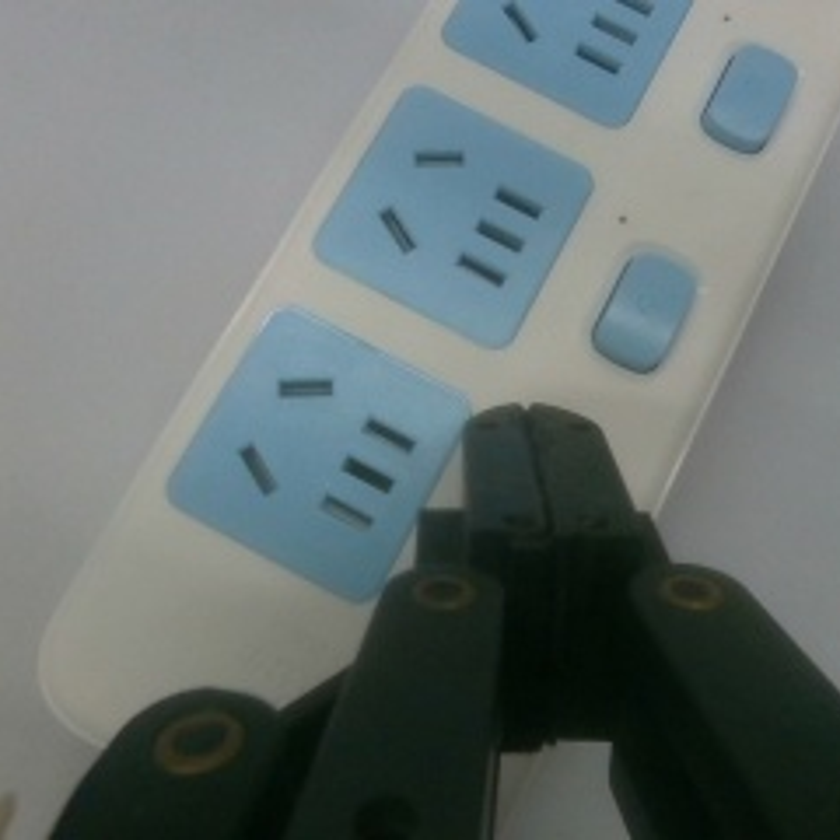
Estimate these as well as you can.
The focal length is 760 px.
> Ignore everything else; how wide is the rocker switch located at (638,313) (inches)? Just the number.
0.5
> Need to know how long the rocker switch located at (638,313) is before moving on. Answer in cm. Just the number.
1.8
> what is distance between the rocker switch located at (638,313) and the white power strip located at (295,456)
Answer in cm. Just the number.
5.6
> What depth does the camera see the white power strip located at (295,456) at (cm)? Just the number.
11.0
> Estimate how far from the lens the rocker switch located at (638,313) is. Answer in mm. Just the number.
115
